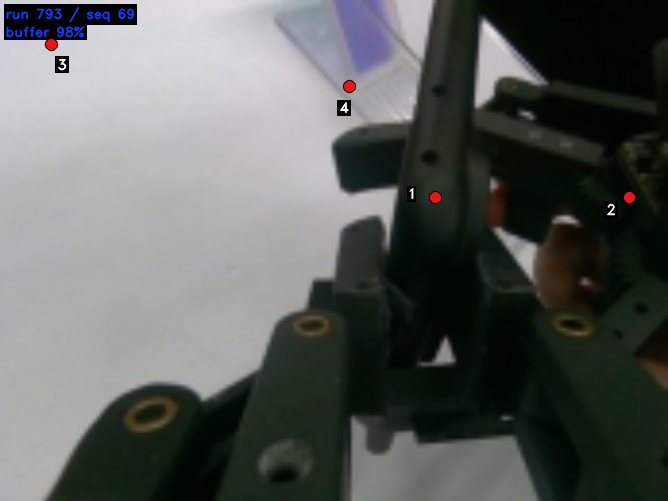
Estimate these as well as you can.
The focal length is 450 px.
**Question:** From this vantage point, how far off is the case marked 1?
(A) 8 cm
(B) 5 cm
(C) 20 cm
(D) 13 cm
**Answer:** A

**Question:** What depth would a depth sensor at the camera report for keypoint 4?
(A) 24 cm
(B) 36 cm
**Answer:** B

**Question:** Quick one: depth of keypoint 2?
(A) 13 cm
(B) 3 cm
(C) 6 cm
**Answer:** A

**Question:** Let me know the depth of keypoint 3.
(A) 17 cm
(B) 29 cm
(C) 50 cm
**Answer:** B

